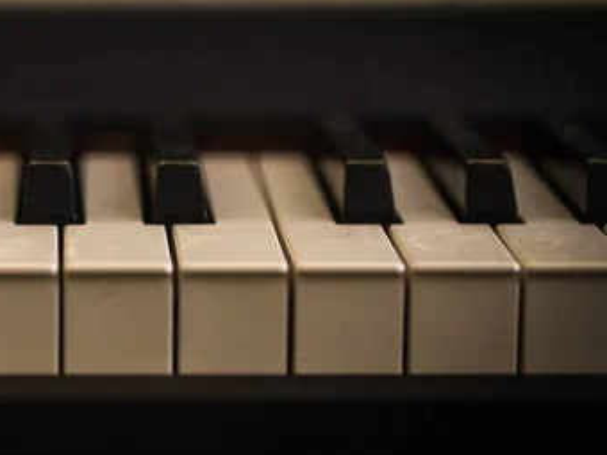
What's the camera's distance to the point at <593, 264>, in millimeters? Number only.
589
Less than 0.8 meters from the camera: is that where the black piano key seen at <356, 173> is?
Yes.
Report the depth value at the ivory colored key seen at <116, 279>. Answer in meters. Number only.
0.587
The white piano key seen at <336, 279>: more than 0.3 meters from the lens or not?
Yes.
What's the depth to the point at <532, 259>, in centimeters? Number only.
59.2
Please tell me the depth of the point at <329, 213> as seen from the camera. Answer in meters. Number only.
0.626
